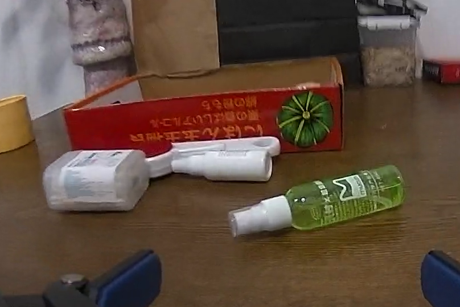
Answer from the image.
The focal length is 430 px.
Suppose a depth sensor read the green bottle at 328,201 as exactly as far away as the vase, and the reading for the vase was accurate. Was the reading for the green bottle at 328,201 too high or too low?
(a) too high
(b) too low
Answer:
a
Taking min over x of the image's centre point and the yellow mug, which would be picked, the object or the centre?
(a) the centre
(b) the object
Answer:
b
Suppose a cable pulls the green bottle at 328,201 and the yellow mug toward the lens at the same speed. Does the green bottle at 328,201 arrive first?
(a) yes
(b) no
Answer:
a
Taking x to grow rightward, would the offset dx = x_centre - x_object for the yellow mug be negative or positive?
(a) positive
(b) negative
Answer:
a
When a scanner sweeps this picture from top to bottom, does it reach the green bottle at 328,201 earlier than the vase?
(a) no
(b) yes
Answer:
a
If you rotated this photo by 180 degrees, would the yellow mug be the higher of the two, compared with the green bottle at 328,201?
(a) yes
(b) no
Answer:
b
